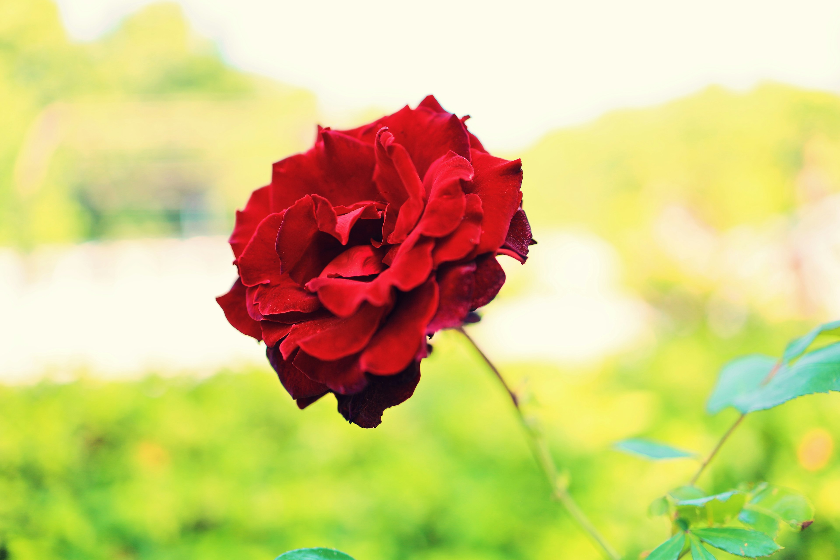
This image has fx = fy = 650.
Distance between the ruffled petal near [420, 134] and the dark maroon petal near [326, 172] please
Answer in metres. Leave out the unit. 0.031
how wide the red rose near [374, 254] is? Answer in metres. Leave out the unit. 0.082
